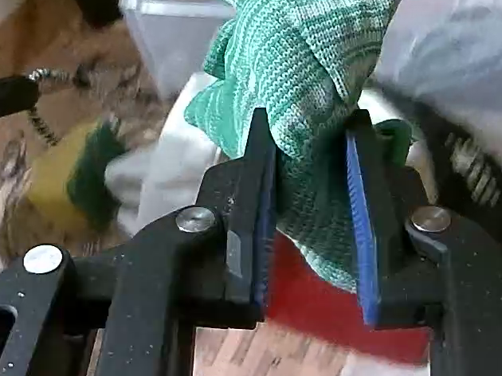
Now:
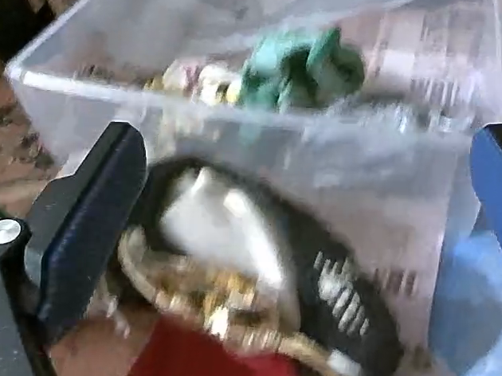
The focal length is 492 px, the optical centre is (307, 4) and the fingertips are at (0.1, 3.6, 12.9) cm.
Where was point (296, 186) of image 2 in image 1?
[406, 97]
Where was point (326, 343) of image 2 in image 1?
[461, 214]
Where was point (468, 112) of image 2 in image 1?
out of view
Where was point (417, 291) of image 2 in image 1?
out of view
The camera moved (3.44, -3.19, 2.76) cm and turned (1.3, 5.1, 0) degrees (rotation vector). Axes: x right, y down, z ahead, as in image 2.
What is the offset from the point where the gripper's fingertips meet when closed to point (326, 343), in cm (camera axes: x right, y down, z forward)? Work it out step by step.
Match in image 1: (461, 214)
Lens distortion: too large to triangulate
Depth by eye ≈ 13.1 cm
Right of the camera ≈ 0.6 cm
Down from the camera ≈ 10.9 cm
Offset = (right, down, depth) − fingertips = (0.6, 10.9, 13.1) − (0.1, 3.6, 12.9) = (0.5, 7.3, 0.2) cm
If I closed now, would that point be between the fingertips? no
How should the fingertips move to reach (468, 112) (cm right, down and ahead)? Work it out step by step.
Match in image 1: out of view, so can't triangulate
Depth by eye ≈ 28.1 cm
Right of the camera ≈ 9.8 cm
Down from the camera ≈ 6.5 cm
Offset = (right, down, depth) − fingertips = (9.8, 6.5, 28.1) − (0.1, 3.6, 12.9) = (9.7, 2.9, 15.2) cm
If I closed now, would that point be between the fingertips? no
